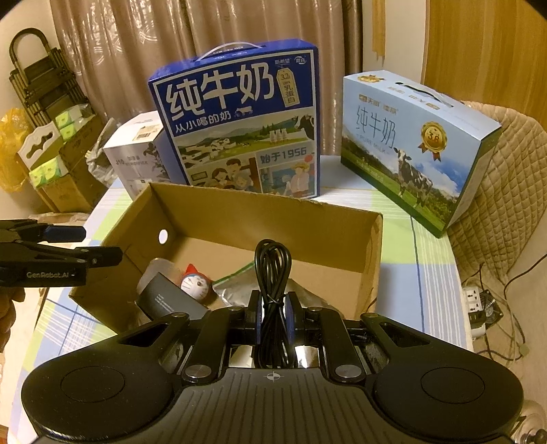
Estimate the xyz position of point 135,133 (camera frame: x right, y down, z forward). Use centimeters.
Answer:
(-23.6, -17.6, 36.6)

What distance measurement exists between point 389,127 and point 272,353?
0.394m

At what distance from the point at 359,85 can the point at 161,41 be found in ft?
4.224

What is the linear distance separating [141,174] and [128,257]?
0.161m

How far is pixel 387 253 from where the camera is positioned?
38.0 cm

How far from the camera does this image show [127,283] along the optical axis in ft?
1.109

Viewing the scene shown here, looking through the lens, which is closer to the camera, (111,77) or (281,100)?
(281,100)

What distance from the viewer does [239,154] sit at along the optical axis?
1.215ft

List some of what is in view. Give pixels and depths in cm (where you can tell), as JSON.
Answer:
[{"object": "power strip", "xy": [478, 307], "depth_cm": 51.2}, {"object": "black box", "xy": [171, 301], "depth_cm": 22.5}, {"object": "open cardboard box", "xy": [273, 219], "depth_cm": 32.9}, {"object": "coiled black cable", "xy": [271, 273]}]

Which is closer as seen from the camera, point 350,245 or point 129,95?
point 350,245

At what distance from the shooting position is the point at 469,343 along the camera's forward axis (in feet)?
0.859

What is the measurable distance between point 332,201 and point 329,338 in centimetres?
41.5

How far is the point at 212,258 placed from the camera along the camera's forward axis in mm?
411

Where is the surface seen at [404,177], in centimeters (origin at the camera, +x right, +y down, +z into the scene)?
(22.5, -10.1, 39.0)

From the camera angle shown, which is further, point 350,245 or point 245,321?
point 350,245

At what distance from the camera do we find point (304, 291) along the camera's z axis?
1.001 feet

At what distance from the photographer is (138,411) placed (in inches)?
1.52

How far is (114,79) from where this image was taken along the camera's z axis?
1.165 meters
